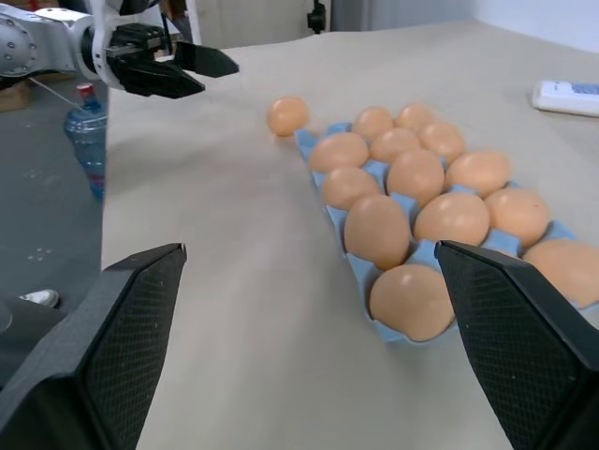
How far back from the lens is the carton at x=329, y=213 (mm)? 249 millimetres.
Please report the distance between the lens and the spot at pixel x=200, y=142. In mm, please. 404 millimetres.
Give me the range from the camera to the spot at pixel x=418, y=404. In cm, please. 18.1 centimetres.
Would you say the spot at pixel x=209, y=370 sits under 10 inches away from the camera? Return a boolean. True
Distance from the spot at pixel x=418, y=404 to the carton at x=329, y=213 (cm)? 12.5 centimetres.
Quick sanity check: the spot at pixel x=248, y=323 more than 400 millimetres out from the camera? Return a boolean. False
